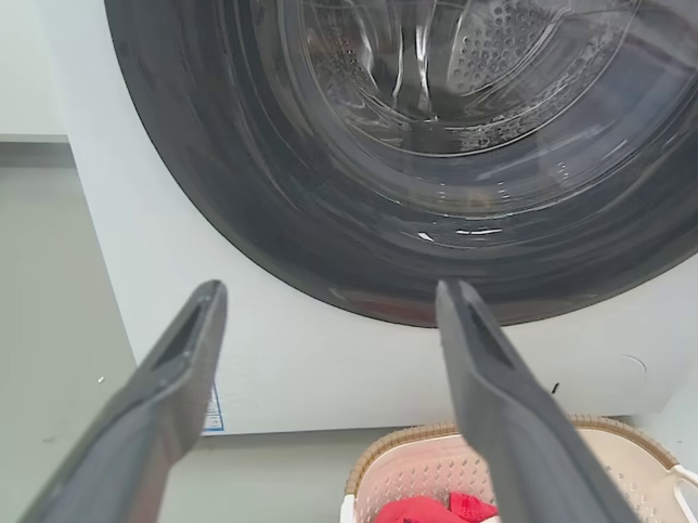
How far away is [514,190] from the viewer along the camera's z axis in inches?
17.00

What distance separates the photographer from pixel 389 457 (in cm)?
45.6

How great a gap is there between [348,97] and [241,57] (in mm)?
91

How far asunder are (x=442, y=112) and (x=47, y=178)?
95.5cm

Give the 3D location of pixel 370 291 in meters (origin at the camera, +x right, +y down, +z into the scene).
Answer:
(0.018, 0.025, 0.429)

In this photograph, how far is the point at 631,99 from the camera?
1.355 ft

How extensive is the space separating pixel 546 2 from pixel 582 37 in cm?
4.1

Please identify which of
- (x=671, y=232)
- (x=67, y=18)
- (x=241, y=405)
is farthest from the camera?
(x=241, y=405)

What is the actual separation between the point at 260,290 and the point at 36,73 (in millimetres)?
860

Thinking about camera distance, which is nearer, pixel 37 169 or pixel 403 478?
pixel 403 478

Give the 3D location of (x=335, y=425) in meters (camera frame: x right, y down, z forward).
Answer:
(-0.015, 0.186, 0.595)

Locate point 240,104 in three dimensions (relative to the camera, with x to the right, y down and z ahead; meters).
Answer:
(-0.072, -0.104, 0.354)

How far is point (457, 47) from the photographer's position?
1.318ft

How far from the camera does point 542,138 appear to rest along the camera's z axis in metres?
0.437

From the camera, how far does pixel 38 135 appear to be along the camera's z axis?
3.602 ft

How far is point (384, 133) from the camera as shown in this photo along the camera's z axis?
0.418 metres

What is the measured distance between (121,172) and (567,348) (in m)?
0.446

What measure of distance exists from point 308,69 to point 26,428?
1.767 ft

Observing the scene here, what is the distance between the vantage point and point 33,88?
103.4 cm

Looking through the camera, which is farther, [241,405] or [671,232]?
[241,405]

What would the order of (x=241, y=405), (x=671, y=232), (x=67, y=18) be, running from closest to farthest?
(x=67, y=18)
(x=671, y=232)
(x=241, y=405)

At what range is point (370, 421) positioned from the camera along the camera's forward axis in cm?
59.6
